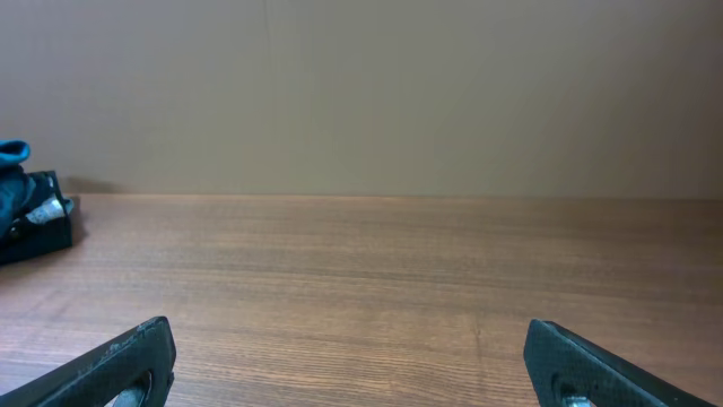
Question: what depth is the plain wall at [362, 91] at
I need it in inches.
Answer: approx. 22.1 inches

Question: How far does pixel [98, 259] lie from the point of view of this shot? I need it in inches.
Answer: approx. 19.4 inches

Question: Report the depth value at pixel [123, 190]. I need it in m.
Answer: approx. 0.703 meters

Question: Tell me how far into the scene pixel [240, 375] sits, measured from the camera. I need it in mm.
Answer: approx. 312 millimeters

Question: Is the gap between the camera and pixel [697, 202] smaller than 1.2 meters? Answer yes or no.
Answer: yes

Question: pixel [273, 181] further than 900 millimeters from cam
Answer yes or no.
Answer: no

